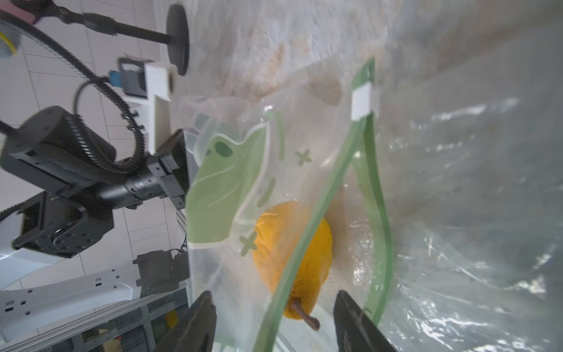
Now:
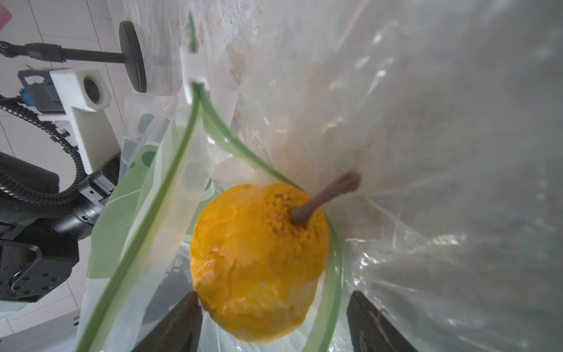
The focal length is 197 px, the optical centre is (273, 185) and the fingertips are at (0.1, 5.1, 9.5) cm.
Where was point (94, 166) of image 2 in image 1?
[156, 147]
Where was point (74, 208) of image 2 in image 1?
[127, 179]
